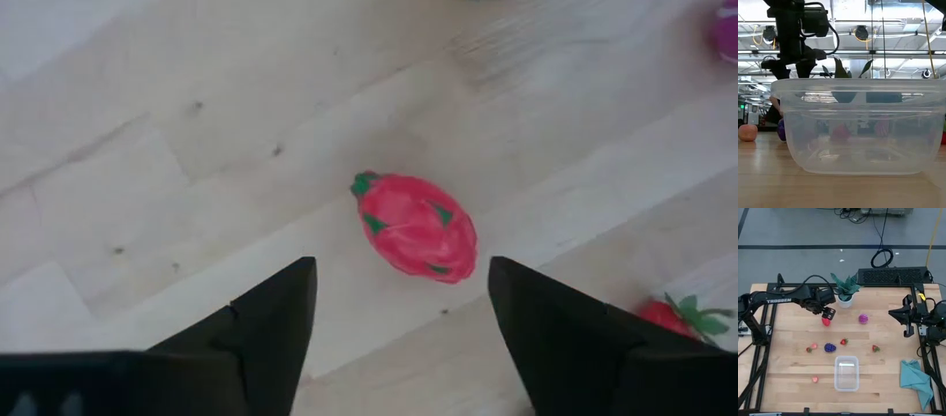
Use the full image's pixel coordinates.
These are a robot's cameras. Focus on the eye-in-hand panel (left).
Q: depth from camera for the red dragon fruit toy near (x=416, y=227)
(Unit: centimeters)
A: 18.0 cm
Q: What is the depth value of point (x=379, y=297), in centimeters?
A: 22.6 cm
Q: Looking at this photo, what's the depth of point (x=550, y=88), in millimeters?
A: 212 mm
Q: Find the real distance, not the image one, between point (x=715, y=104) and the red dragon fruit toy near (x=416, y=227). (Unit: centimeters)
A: 19.4 cm
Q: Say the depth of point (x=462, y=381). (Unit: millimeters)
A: 233 mm
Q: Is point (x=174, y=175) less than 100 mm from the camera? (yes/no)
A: no
